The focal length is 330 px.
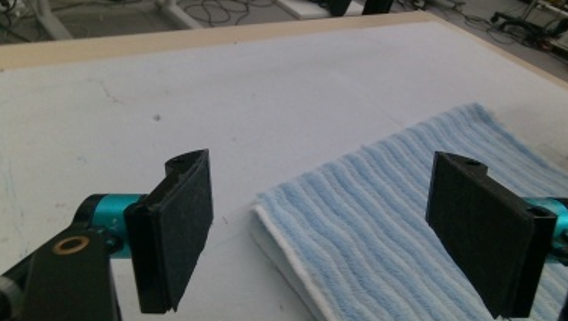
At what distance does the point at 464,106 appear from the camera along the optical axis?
33.9 cm

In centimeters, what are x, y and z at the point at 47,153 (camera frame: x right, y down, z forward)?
(-14.3, -0.4, 19.9)

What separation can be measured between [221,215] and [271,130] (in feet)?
0.291

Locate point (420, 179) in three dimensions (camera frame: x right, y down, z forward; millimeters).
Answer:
(104, 14, 249)

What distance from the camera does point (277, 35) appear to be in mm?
390

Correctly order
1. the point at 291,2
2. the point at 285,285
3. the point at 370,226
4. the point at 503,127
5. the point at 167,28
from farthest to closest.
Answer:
the point at 291,2, the point at 167,28, the point at 503,127, the point at 370,226, the point at 285,285

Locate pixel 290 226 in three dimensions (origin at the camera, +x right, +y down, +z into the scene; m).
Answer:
(0.004, 0.039, 0.195)

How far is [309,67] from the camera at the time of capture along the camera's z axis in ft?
1.127

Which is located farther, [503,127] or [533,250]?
[503,127]

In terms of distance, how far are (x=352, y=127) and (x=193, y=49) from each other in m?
0.176

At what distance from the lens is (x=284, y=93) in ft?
0.980

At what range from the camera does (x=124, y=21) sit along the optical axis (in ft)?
5.466

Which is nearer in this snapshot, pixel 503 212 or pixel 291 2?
pixel 503 212

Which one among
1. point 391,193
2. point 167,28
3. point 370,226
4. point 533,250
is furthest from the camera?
point 167,28

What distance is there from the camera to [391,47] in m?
0.432

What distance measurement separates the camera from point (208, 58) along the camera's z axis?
31.8cm

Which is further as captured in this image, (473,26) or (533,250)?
(473,26)

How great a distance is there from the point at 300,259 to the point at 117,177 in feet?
0.386

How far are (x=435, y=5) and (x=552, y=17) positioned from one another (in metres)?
1.139

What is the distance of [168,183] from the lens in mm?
79

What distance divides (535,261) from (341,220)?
143 millimetres

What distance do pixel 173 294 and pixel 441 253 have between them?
179mm

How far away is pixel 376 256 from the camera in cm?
19.2
